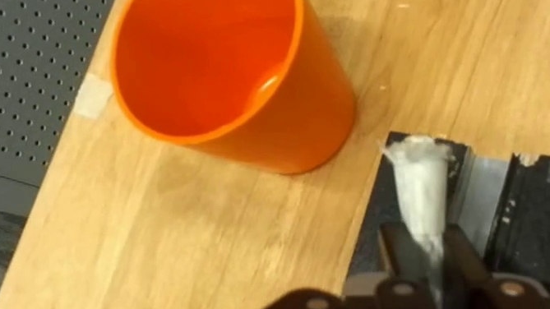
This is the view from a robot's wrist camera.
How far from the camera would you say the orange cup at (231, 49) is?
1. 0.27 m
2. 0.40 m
1
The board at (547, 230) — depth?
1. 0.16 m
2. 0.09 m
1
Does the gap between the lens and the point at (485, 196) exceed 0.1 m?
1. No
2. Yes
2
